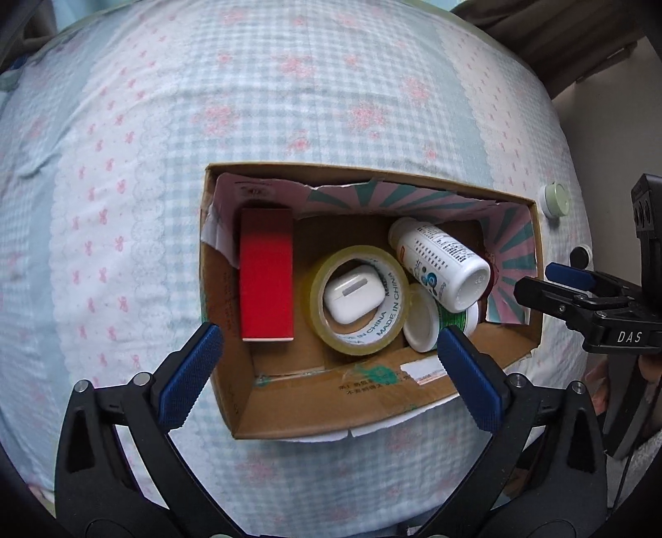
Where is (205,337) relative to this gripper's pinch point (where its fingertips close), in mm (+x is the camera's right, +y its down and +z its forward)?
(-54, 1, -35)

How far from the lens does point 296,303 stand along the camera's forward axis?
0.226 metres

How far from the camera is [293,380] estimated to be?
19.9cm

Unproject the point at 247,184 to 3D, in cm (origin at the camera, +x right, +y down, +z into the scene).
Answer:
(-5.3, -4.3, 15.1)

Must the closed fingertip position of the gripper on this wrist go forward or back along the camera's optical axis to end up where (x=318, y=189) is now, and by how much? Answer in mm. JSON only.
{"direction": "forward", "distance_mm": 26}

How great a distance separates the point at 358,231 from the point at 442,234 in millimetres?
80

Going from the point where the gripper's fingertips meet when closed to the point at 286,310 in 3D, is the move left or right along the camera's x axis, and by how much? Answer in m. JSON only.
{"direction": "left", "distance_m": 0.033}

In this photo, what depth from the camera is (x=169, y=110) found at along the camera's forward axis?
20.4 centimetres

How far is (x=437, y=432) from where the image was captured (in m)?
0.256

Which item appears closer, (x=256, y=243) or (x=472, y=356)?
(x=472, y=356)

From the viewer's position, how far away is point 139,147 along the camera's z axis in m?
0.194

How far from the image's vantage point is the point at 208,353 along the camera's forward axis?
9.6 cm

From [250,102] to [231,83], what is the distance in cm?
3.9

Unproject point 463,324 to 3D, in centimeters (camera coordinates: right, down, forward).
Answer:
(12.0, 6.4, 20.2)

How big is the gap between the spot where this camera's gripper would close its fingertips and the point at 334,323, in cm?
10.9

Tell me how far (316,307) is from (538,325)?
24.2cm

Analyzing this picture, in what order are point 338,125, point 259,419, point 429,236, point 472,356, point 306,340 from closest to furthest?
point 472,356
point 259,419
point 429,236
point 306,340
point 338,125

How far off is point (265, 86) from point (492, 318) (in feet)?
1.254

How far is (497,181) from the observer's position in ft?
1.021

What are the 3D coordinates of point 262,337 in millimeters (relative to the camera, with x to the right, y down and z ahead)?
(-51, 63, 179)

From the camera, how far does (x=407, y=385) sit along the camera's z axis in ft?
0.581

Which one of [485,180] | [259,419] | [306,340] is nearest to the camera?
[259,419]

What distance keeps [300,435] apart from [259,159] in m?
0.234

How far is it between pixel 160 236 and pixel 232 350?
131mm

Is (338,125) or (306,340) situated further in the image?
(338,125)

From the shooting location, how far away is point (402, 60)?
0.937 feet
